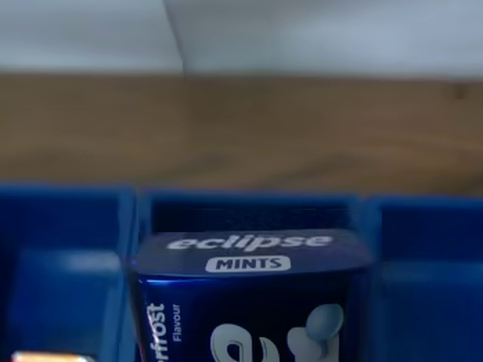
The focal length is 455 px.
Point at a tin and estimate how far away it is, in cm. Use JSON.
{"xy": [245, 336], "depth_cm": 6.4}
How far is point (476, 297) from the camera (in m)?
0.268
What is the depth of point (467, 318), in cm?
26.5
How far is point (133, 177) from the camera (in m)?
0.297
